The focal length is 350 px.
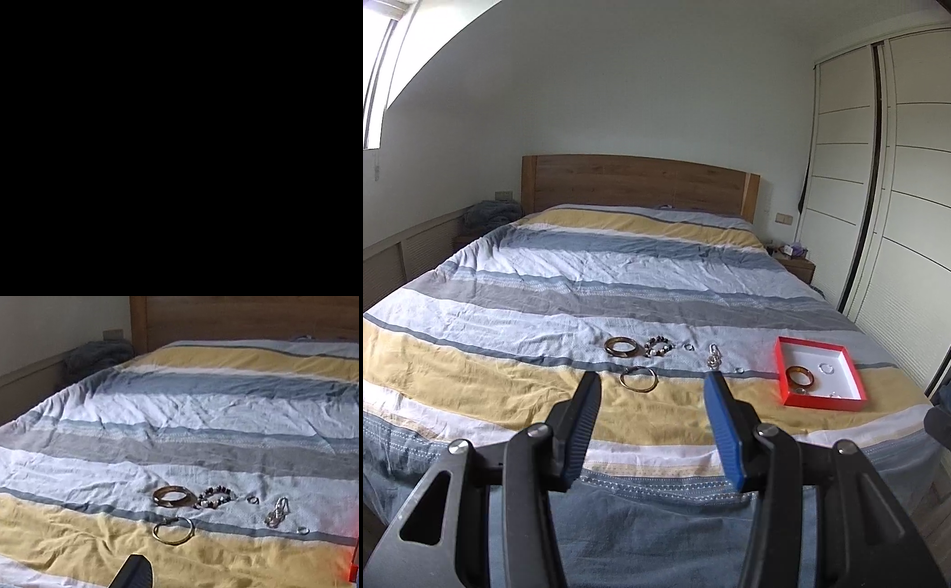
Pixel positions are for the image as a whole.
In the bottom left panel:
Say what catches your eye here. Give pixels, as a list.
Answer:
- beaded bracelet (214, 496)
- brown bangle (172, 496)
- thin gold bangle (173, 530)

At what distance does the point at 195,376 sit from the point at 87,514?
1.068 metres

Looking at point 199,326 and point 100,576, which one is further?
point 199,326

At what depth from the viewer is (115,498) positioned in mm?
704

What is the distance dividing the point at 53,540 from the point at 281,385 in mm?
1114

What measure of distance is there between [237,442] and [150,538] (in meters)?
0.431

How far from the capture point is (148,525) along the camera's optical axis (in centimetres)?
61.1

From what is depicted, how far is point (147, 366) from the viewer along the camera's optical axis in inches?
71.75

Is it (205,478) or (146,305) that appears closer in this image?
(205,478)

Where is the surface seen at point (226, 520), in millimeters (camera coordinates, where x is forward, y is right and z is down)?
(605, 83, 139)

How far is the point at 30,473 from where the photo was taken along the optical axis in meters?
0.839

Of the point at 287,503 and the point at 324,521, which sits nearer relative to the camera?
the point at 324,521

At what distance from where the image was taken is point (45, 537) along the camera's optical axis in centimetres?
60.7

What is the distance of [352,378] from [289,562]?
1302mm

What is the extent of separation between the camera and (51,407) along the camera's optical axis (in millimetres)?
1316

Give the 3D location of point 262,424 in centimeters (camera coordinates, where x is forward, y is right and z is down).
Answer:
(102.8, 25.2, -5.4)

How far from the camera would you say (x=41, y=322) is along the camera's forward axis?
205.0cm

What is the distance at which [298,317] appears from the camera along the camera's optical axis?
1914 mm
